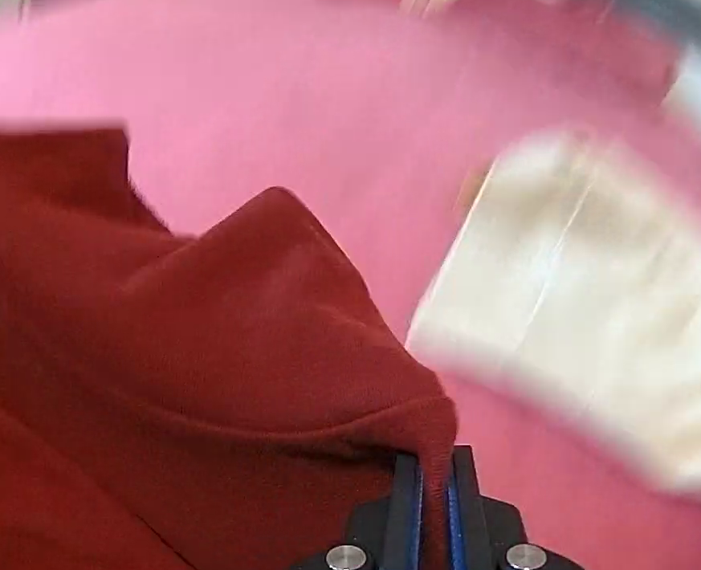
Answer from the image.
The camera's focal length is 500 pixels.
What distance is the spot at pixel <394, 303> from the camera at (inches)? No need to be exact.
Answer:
18 in
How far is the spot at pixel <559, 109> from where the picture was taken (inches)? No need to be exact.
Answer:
40 in
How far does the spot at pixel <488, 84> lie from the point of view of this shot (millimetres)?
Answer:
1012 mm
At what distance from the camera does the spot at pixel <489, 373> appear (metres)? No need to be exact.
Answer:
0.41 m
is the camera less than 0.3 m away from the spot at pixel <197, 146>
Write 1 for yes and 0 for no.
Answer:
0
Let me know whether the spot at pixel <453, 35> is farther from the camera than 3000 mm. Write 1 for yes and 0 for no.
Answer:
0
